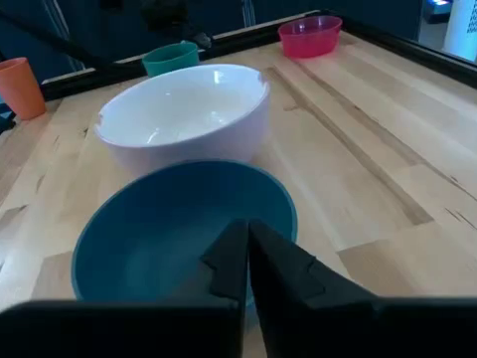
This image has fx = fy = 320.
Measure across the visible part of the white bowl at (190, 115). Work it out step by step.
True span ≈ 16.8 cm
Edge pixels: (95, 129), (268, 107)
Apparent span = sqrt((268 - 95)^2 + (129 - 107)^2) = 174 px
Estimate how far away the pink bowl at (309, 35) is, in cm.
57.1
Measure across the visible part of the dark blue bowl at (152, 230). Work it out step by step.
True span ≈ 14.8 cm
Edge pixels: (72, 273), (278, 182)
Apparent span = sqrt((278 - 72)^2 + (273 - 182)^2) = 225 px
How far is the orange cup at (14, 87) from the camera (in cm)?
58.8
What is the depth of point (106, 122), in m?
0.334
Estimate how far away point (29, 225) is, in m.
0.369
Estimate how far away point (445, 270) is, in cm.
22.8
